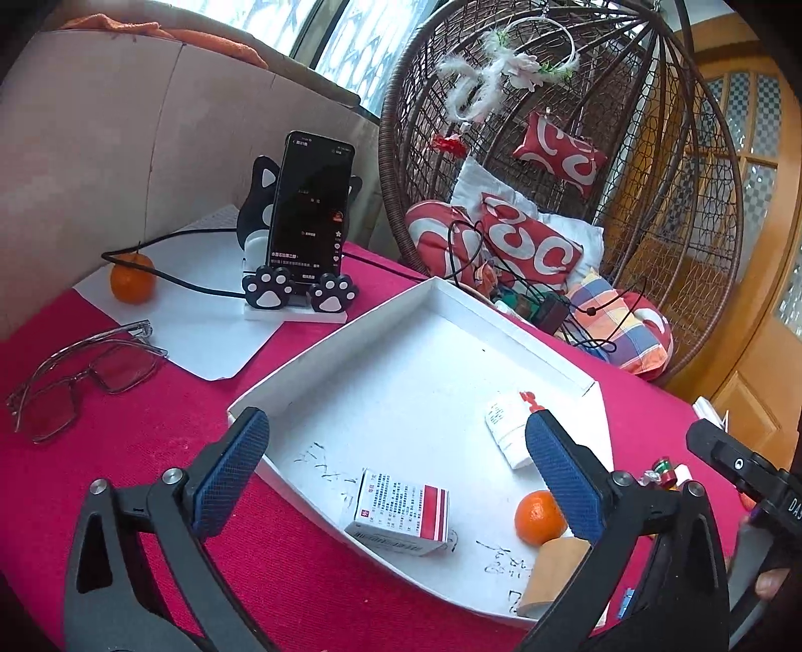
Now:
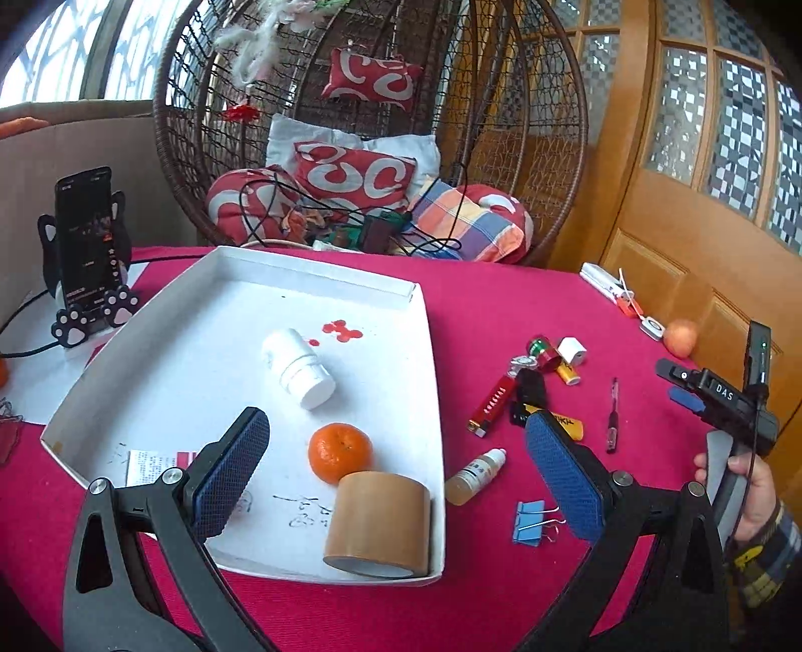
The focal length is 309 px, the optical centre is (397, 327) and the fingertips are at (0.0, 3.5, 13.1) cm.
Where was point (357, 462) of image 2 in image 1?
[559, 528]
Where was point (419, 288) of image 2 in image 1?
[598, 386]
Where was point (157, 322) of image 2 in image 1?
[374, 330]
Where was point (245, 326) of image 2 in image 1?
[449, 367]
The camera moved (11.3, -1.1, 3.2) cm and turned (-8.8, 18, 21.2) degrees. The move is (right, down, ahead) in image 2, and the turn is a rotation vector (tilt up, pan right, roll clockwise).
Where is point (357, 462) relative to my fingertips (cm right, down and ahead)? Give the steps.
Same point in image 1: (559, 528)
Lens distortion: too large to triangulate
Depth by eye ~ 16.7 cm
Right of the camera ~ -2.3 cm
Down from the camera ~ 7.9 cm
From the fingertips = (right, down, depth) - fingertips = (-2.3, 7.9, 16.7) - (0.0, 3.5, 13.1) = (-2.3, 4.4, 3.6) cm
Between the fingers? no
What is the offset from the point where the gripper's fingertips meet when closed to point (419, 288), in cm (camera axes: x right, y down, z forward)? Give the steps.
Same point in image 1: (598, 386)
Lens distortion: too large to triangulate
Depth by eye ~ 34.7 cm
Right of the camera = (x - centre x) * depth / focal length = (419 - 397) * 34.7 / 309 = 2.5 cm
Down from the camera = (y - centre y) * depth / focal length = (288 - 327) * 34.7 / 309 = -4.4 cm
From the fingertips = (right, down, depth) - fingertips = (2.5, -4.4, 34.7) - (0.0, 3.5, 13.1) = (2.5, -7.9, 21.6) cm
Between the fingers? no
